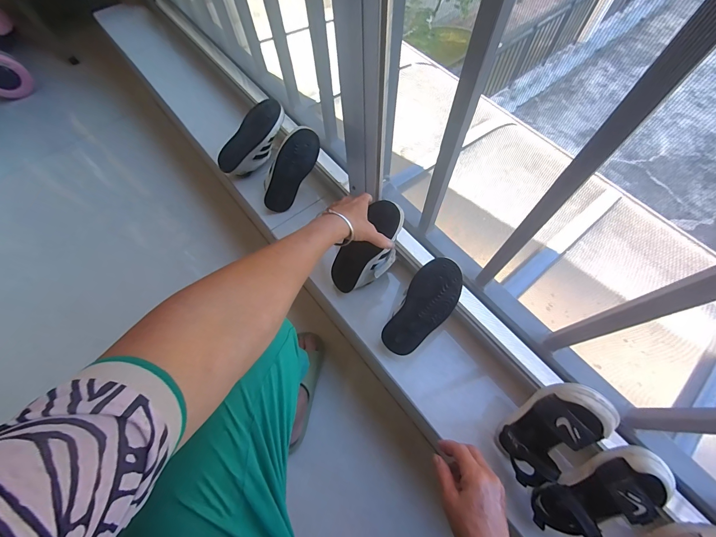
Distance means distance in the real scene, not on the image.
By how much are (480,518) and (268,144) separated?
0.735 m

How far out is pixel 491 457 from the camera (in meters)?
0.520

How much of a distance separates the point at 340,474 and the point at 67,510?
0.636m

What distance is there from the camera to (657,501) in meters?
0.382

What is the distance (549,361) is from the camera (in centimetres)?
46.1

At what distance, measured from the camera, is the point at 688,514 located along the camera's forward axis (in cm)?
45.8

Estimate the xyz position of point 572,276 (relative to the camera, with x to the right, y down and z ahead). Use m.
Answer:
(0.801, 0.029, 1.184)

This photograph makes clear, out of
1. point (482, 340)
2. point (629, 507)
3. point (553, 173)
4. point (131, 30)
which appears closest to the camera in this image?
point (629, 507)

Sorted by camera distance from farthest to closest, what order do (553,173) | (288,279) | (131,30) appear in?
(553,173)
(131,30)
(288,279)

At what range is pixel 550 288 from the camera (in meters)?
1.146

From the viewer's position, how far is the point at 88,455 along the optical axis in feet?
0.514

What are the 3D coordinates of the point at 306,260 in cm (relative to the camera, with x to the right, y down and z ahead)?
(-5.7, -0.9, 34.8)

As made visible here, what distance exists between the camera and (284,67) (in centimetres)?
59.9

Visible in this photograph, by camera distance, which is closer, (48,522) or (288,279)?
(48,522)

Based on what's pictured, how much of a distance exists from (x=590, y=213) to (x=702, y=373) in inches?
26.01

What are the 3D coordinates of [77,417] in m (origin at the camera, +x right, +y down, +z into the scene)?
(-0.146, 0.078, 0.165)

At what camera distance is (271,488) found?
326mm

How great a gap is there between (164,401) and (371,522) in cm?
64.6

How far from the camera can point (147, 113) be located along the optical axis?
1.413 metres

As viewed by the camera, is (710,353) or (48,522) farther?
(710,353)

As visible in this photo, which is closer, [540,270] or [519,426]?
[519,426]

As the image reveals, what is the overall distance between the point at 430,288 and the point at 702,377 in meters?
1.195
